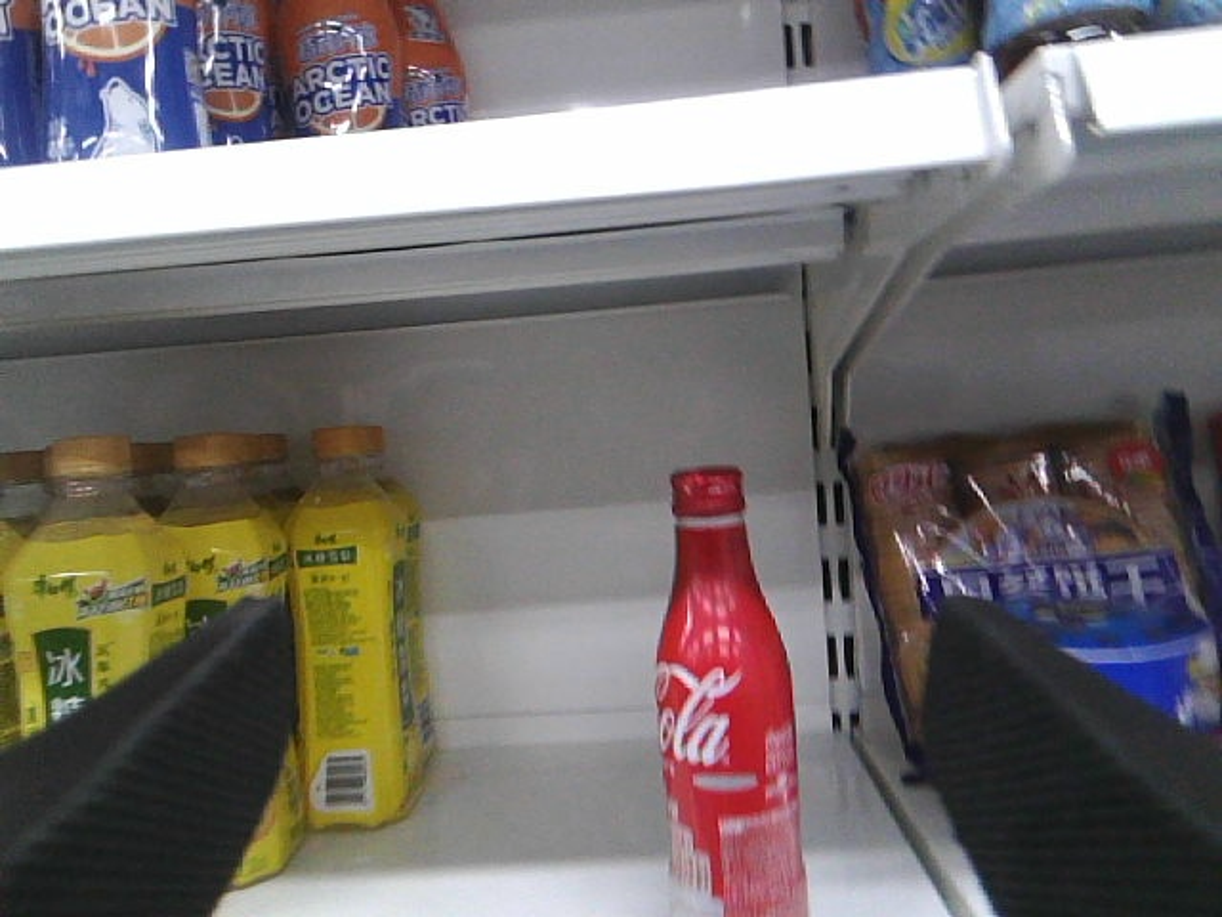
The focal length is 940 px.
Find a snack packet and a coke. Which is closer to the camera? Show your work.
Snack packet: pixel (1032, 574), depth ≈ 52.3 cm
Coke: pixel (730, 698), depth ≈ 35.0 cm
Compare the depths: 35.0 < 52.3
Closer to the camera: coke
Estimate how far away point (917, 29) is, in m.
0.470
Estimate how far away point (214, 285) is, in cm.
46.6
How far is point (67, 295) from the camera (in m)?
0.461
